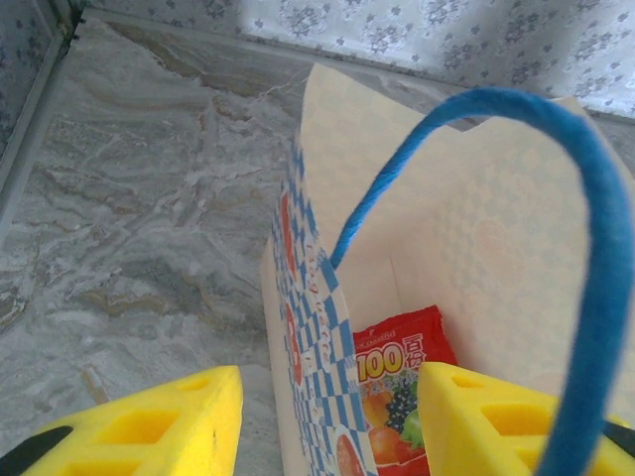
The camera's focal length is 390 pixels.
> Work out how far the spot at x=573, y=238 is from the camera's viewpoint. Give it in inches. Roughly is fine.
9 in.
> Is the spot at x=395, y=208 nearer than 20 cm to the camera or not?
No.
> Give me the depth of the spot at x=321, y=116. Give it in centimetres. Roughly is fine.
20 cm.
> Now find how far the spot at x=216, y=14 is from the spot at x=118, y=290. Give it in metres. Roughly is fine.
0.38 m.
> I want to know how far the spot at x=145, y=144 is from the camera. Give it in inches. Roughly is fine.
17 in.
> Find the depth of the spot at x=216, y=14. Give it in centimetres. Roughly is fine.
52 cm.
